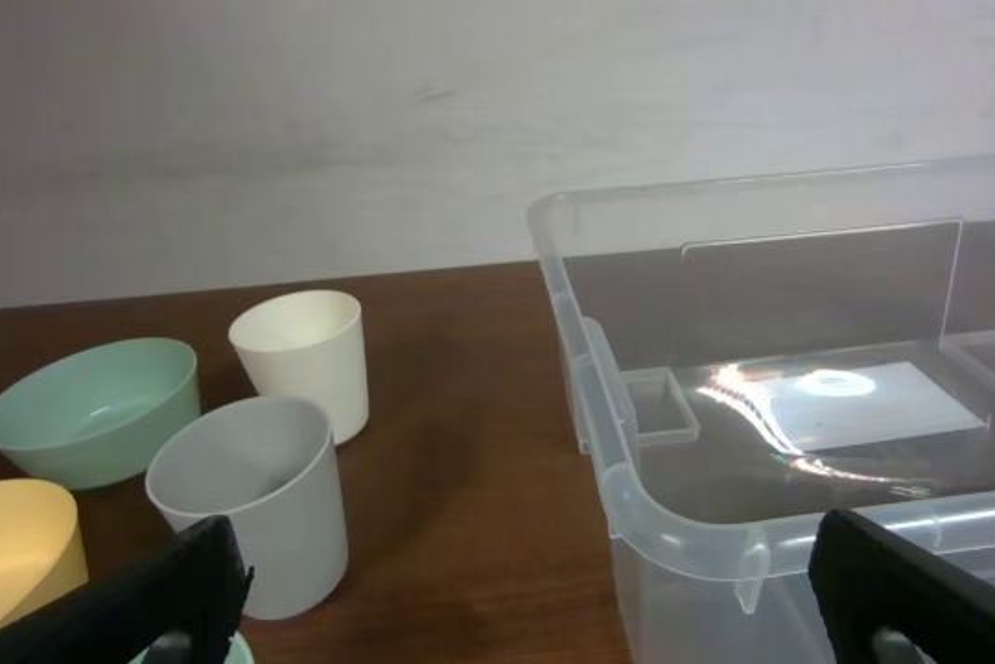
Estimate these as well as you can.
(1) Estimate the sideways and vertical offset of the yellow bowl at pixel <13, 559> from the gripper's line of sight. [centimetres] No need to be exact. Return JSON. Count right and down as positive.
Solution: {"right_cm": -27, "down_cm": 17}
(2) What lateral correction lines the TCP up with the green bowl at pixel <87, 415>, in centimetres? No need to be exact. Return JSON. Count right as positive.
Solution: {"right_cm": -31}
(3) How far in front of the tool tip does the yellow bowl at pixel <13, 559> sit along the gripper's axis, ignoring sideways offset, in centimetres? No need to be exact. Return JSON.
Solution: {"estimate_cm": 15}
